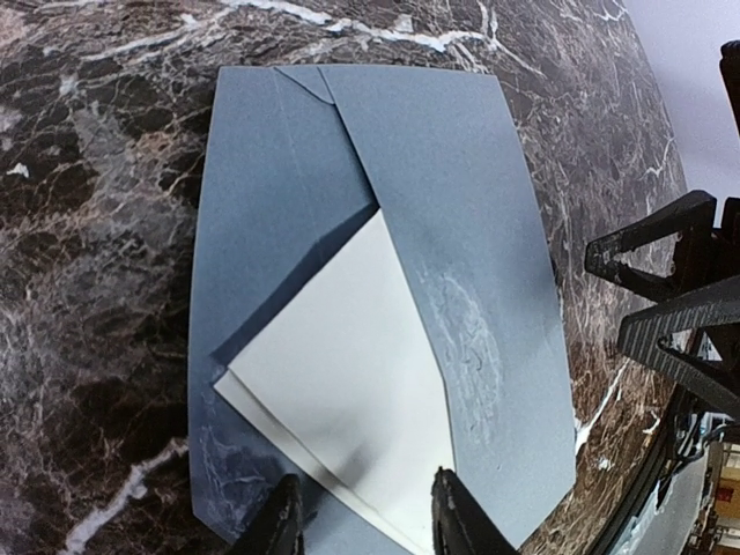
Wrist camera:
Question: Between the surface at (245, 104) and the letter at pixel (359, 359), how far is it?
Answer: Around 7.7cm

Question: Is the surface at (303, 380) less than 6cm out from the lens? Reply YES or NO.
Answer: NO

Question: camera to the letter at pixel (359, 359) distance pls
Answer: Around 10.6cm

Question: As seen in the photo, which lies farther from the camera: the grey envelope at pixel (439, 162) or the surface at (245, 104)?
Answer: The grey envelope at pixel (439, 162)

